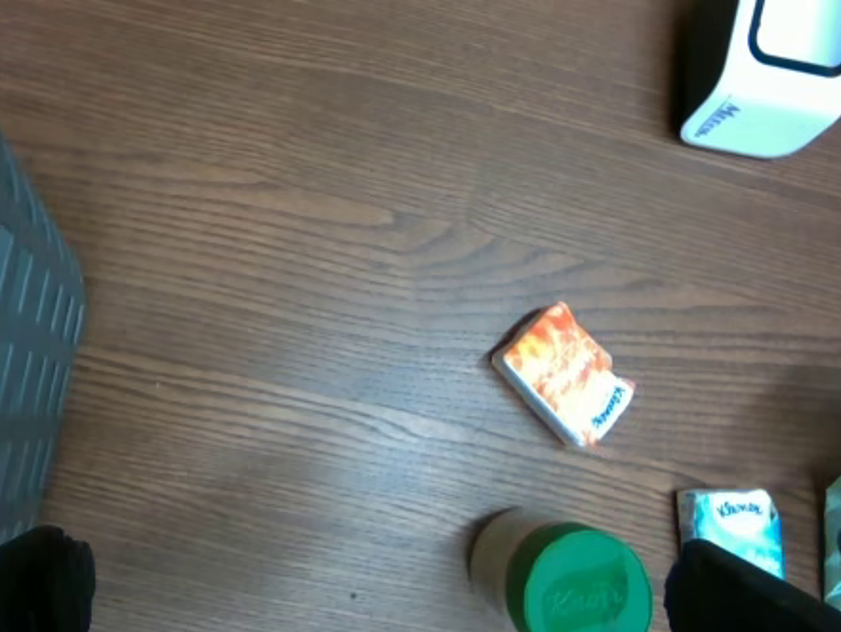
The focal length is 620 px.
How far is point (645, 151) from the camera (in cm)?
42.7
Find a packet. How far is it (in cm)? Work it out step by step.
Pixel: (727, 516)
Endpoints: (681, 533), (780, 533)
Apparent size = 780 - 681 = 99 px
Physical size ≈ 5.8 cm
Distance = focal length × physical size / apparent size = 620 × 5.8 / 99 = 36.3 cm
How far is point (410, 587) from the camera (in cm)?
36.3
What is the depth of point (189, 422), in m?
0.360
